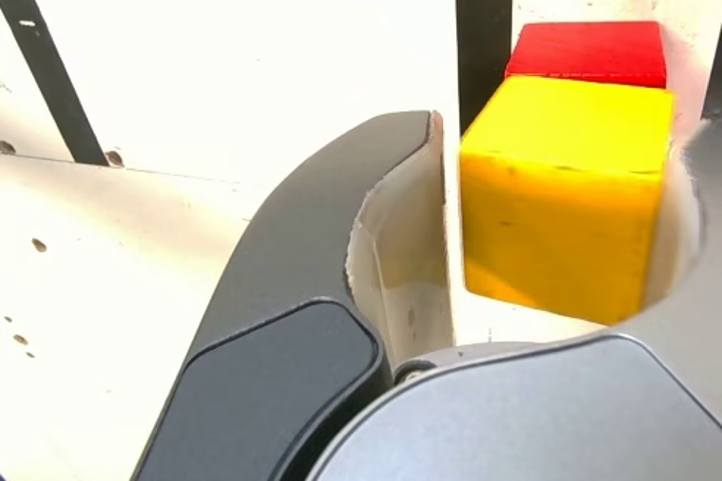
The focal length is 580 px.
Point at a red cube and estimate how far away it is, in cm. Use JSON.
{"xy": [587, 54], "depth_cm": 15.4}
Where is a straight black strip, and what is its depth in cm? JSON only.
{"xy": [21, 22], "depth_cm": 23.3}
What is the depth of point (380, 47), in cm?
19.8
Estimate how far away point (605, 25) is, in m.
0.172
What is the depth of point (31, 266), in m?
0.333
